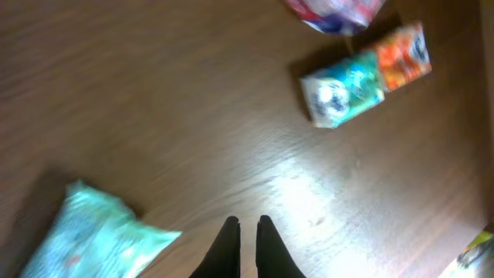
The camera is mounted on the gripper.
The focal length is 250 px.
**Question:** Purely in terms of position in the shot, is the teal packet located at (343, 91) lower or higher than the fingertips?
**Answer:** The teal packet located at (343, 91) is higher in the shot.

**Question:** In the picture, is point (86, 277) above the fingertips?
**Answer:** No.

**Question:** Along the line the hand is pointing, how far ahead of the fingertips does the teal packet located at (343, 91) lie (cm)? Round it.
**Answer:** 17 cm from the fingertips.

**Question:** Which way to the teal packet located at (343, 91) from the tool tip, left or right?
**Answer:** I'm going with right.

